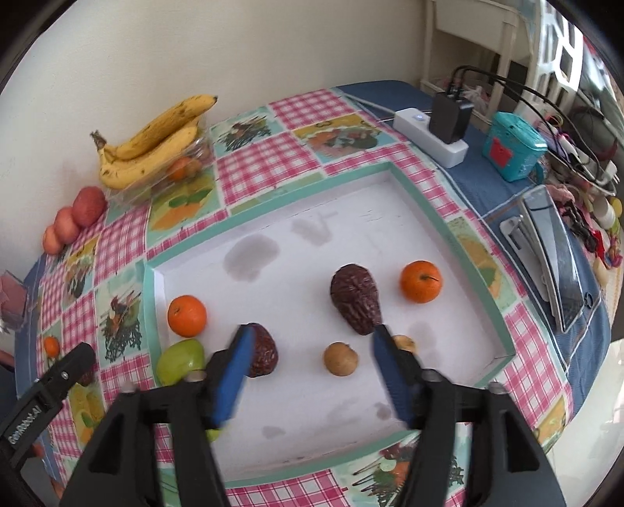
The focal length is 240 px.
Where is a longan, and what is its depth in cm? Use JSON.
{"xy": [341, 358], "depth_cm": 16.0}
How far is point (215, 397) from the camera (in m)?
0.066
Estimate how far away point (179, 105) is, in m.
0.242
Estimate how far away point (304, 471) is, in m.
0.128
